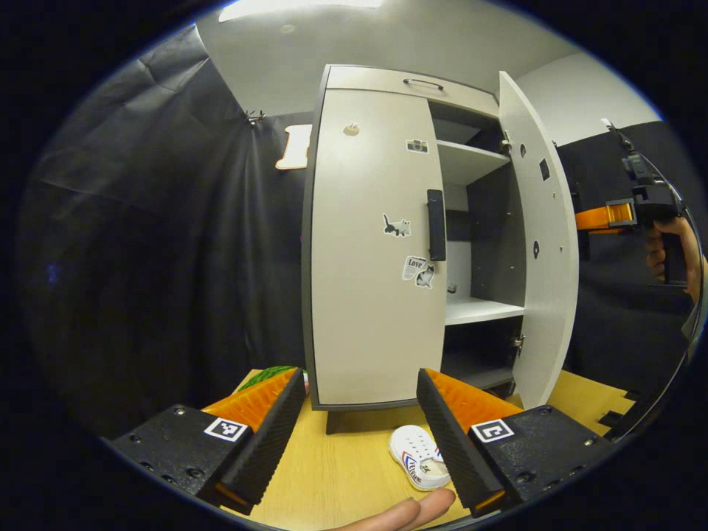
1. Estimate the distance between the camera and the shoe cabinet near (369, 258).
38.8 centimeters.
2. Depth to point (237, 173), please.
84.8 centimeters.
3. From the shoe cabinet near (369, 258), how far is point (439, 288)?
13.9 centimeters.
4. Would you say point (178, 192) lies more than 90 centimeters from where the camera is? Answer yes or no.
No.
